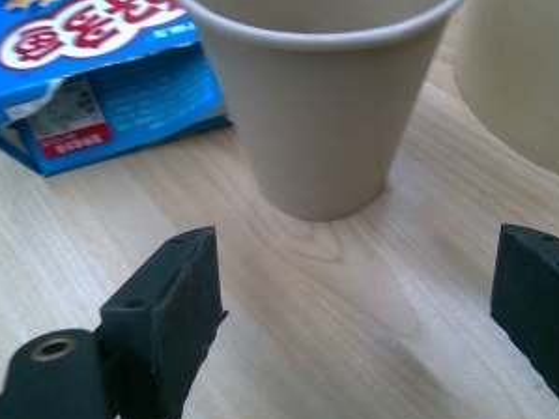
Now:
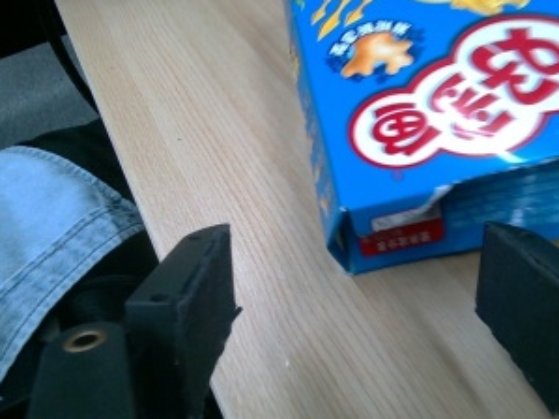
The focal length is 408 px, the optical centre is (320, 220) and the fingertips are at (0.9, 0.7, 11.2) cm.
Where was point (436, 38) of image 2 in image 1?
out of view
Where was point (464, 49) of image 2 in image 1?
out of view
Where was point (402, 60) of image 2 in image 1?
out of view
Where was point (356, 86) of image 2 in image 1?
[13, 16]
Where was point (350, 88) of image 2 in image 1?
[8, 18]
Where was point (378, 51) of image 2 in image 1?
out of view
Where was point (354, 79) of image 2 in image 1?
[14, 11]
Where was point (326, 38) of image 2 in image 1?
out of view
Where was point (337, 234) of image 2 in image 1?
[3, 134]
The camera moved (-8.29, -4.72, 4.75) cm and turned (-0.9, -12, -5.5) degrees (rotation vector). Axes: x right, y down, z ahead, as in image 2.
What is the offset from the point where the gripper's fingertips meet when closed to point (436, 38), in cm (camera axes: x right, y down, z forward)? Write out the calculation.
Same point in image 1: out of view, so can't triangulate
Depth by eye ~ 12.3 cm
Right of the camera = (x - centre x) * depth / focal length = (436 - 320) * 12.3 / 408 = 3.5 cm
Down from the camera = (y - centre y) * depth / focal length = (38 - 220) * 12.3 / 408 = -5.5 cm
From the fingertips = (right, down, depth) - fingertips = (3.5, -5.5, 12.3) - (0.9, 0.7, 11.2) = (2.6, -6.2, 1.1) cm
Between the fingers? no
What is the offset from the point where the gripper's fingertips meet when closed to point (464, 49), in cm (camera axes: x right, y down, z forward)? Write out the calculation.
Same point in image 1: out of view, so can't triangulate
Depth by eye ~ 11.9 cm
Right of the camera = (x - centre x) * depth / focal length = (464 - 320) * 11.9 / 408 = 4.2 cm
Down from the camera = (y - centre y) * depth / focal length = (49 - 220) * 11.9 / 408 = -5.0 cm
From the fingertips = (right, down, depth) - fingertips = (4.2, -5.0, 11.9) - (0.9, 0.7, 11.2) = (3.3, -5.7, 0.7) cm
Between the fingers? no
